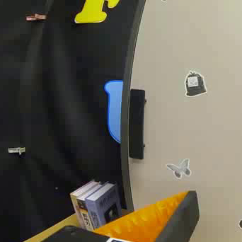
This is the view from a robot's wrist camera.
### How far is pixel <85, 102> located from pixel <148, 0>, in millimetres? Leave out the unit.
631

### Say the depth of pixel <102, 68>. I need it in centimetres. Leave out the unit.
95.2

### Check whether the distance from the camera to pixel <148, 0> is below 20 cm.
no

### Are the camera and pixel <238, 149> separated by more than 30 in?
no

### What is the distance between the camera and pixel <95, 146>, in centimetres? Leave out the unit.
99.9

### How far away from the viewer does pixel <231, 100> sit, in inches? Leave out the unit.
14.5

